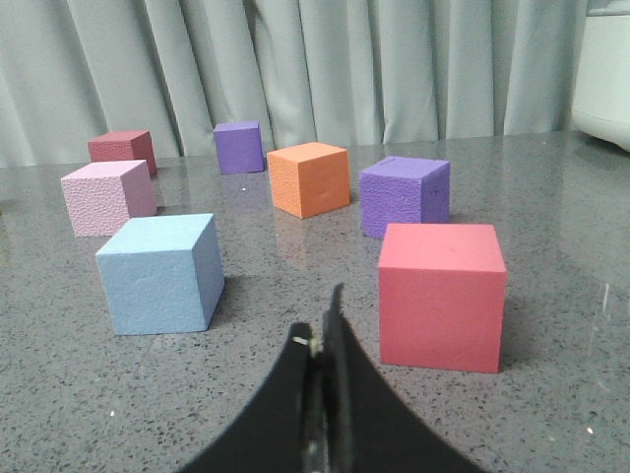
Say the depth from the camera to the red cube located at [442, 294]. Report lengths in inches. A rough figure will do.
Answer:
That's 10 inches.
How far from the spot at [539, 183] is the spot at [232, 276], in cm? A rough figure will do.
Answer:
About 35 centimeters apart.
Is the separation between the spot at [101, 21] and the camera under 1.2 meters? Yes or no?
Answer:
yes
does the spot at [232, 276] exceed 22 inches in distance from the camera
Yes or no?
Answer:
no
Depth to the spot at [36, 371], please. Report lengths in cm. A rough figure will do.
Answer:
29 centimeters.
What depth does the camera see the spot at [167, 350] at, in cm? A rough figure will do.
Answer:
30 centimeters or so.
